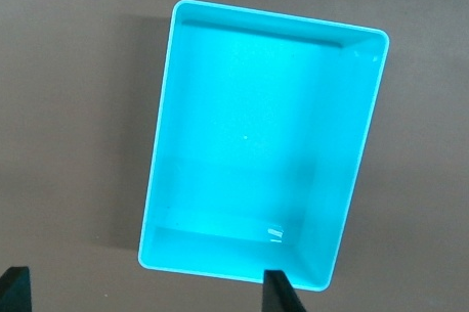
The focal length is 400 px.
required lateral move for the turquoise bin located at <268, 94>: right
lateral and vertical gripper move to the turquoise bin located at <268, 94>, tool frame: right by 5.6 inches, up by 2.8 inches
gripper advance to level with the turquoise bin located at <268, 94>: 15.4 inches
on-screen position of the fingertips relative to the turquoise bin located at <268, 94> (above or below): below
